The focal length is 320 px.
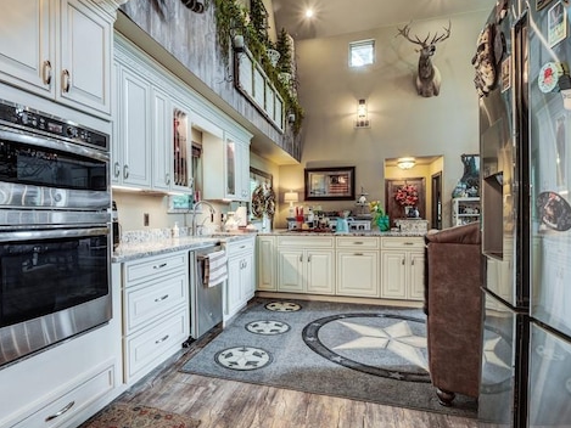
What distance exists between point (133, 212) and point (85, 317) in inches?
50.9

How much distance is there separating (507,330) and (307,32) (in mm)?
7027

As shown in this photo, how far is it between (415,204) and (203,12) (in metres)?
5.62

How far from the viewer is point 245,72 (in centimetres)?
373

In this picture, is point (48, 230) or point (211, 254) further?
point (211, 254)

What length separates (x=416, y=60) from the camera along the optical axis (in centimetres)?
634

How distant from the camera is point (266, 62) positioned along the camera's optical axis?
454cm

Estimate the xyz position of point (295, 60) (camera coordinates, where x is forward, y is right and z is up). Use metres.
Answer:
(6.75, 0.18, 3.20)

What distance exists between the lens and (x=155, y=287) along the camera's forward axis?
7.13 ft

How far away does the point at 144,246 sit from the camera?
243cm

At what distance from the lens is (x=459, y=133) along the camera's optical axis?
240 inches

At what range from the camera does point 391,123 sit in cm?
639

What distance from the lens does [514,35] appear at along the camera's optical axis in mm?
1066

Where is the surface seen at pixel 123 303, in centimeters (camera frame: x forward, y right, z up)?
(188, -99, -55)

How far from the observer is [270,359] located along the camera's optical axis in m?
2.47

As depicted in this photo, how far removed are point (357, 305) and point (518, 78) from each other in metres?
3.40

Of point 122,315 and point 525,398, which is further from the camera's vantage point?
point 122,315

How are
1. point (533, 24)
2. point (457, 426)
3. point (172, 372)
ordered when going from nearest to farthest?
point (533, 24) < point (457, 426) < point (172, 372)

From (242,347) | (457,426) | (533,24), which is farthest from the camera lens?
(242,347)

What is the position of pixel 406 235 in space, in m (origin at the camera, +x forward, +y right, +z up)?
(3.98, 1.46, -0.27)

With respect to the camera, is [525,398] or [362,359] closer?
[525,398]

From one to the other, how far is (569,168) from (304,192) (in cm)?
594

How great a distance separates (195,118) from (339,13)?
4.83 meters
